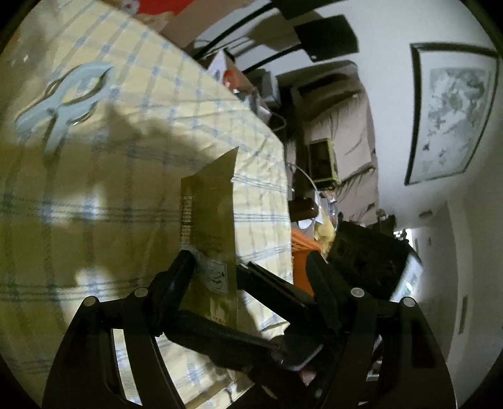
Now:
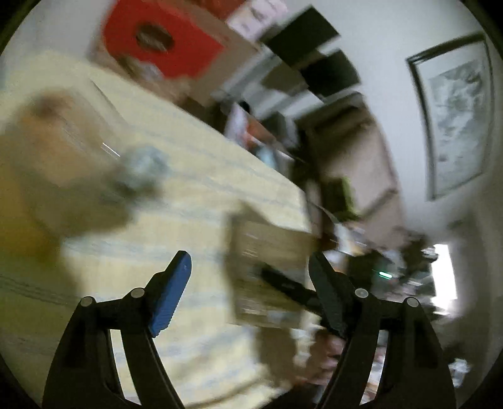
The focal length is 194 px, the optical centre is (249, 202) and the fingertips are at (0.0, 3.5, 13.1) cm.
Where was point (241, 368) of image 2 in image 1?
[201, 369]
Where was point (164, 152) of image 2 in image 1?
[122, 71]
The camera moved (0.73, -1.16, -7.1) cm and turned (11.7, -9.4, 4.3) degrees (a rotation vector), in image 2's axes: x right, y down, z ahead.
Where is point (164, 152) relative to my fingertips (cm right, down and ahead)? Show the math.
In image 1: (122, 71)
Lens distortion: too large to triangulate
Estimated depth: about 20.7 cm
Right of the camera: about -10.0 cm
Down from the camera: about -5.9 cm
Offset = (right, down, depth) - fingertips = (-10.0, -5.9, 20.7) - (0.0, 3.5, 13.1) = (-10.0, -9.4, 7.6) cm
Between the fingers? no
